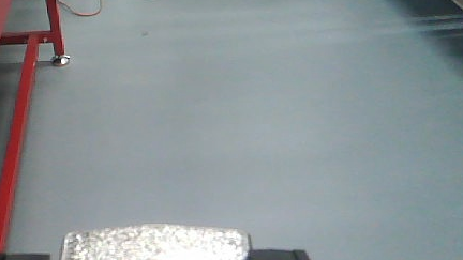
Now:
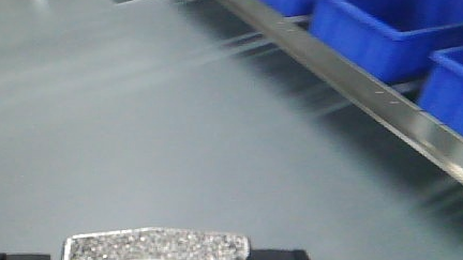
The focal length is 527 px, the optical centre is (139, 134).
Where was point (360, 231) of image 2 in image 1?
[402, 223]
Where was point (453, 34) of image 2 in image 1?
out of view
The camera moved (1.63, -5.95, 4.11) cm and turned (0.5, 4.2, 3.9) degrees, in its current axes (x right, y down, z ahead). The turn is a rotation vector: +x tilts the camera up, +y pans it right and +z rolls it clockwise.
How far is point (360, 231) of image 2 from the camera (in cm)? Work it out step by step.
Same point in image 1: (402, 223)
Lens distortion: small
Corrected for the turn = (402, 223) rotated by (-0.5, -4.2, -3.9) degrees = (361, 208)
Parallax in y = 208 - 231 = -23 px
Pixels from centre = 208 - 134 = 74 px
Depth = (focal length * move down - pixels from centre * move ahead) / parallax = (527 * (-5.95) - 74 * 4.11) / (-23) = (-3135.65 - 304.14) / (-23) = -3439.79 / (-23) = 149.6 cm
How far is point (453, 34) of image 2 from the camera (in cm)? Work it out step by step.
Same point in image 1: out of view, so can't triangulate
Estimated depth ~ 144.8 cm
